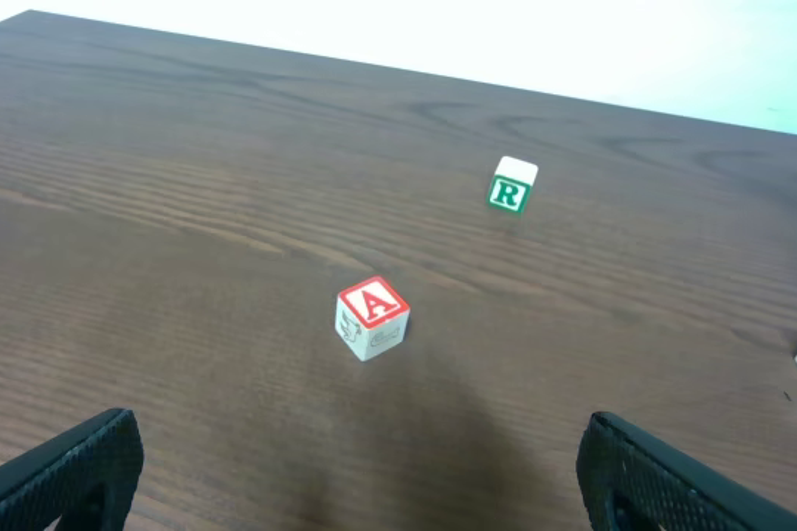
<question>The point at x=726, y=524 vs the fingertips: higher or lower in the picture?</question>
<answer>lower</answer>
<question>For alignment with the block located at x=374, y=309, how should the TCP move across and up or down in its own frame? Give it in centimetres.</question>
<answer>right by 1.0, down by 6.4</answer>
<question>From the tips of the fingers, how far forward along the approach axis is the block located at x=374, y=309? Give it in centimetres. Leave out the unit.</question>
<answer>15.4</answer>
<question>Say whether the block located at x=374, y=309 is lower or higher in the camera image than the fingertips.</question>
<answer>higher</answer>
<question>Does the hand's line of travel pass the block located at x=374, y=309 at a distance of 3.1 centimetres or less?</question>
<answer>no</answer>
